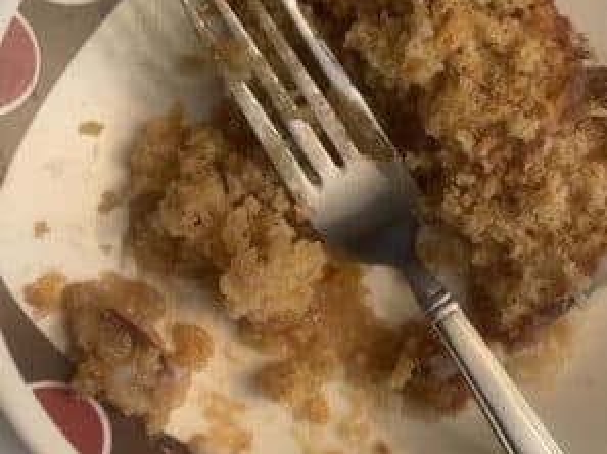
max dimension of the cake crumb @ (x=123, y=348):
3.5 centimetres
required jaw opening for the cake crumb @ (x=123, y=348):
2.4 centimetres
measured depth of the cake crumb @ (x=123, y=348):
38.3 centimetres
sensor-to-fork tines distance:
39.7 centimetres
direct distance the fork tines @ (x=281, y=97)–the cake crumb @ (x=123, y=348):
6.4 centimetres
